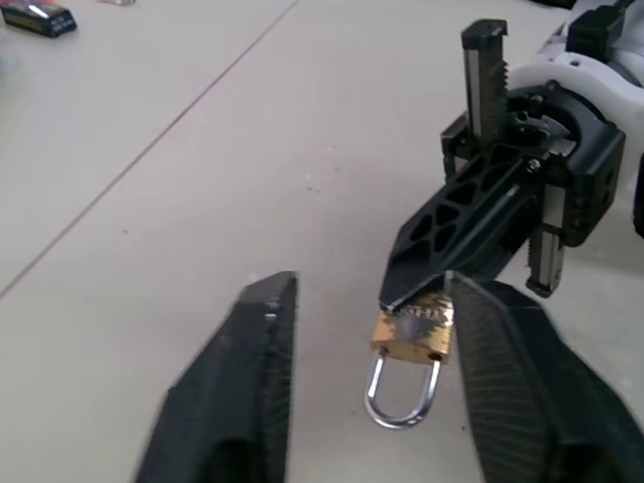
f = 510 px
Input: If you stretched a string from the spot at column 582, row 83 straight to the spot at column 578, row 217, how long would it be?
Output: I get 5 centimetres.
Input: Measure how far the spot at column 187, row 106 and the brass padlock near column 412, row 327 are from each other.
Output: My estimate is 26 centimetres.
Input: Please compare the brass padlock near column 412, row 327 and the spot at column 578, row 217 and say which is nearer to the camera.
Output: Should be the brass padlock near column 412, row 327.
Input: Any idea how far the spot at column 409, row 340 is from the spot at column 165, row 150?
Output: Roughly 22 centimetres in a straight line.
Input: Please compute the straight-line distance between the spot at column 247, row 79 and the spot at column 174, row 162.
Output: Roughly 12 centimetres.
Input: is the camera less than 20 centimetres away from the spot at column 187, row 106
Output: no
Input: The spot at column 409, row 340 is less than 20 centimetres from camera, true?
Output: yes
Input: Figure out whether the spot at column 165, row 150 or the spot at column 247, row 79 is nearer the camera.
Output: The spot at column 165, row 150 sits closer.
